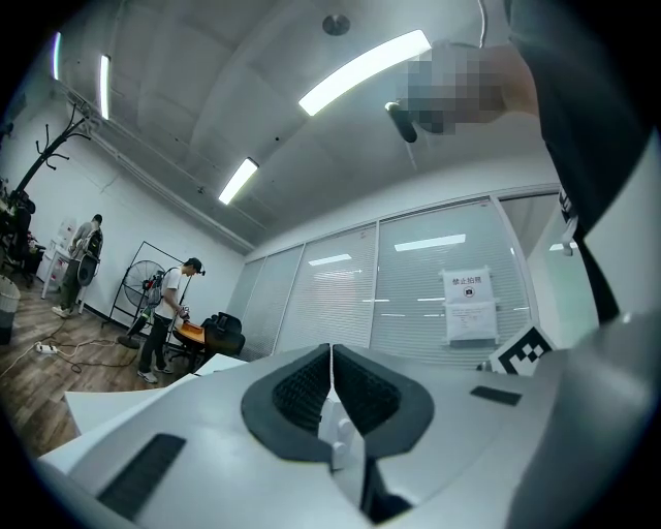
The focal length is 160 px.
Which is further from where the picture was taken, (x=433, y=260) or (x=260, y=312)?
(x=260, y=312)

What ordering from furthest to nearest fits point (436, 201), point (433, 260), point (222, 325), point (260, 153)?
point (260, 153), point (222, 325), point (436, 201), point (433, 260)

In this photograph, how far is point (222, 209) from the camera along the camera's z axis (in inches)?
143.92

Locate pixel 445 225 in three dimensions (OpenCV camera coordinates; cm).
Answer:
(103.3, -35.1, 118.8)

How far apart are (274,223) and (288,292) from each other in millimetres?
2403

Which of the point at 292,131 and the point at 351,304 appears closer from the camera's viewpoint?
the point at 351,304

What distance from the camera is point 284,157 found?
2549 millimetres

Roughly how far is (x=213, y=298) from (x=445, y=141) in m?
5.59

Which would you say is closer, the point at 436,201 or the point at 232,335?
the point at 436,201

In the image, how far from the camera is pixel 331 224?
2245 millimetres

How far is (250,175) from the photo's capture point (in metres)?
2.00

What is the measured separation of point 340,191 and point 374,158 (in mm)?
795

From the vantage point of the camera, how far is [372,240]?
1.64 metres

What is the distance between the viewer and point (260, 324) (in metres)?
2.28

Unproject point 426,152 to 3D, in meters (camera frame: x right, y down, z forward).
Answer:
(1.377, -1.620, 1.741)

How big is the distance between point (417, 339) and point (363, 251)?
1.00m

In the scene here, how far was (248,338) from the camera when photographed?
2.36 meters

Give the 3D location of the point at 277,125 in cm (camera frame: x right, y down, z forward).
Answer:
(-88.4, -233.8, 201.7)

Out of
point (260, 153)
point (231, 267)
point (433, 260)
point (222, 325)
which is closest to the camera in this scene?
point (433, 260)

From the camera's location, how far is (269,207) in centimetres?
377.6

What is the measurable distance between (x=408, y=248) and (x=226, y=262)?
429.7 centimetres

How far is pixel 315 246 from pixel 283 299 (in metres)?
0.90

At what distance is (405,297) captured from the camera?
1.17 meters
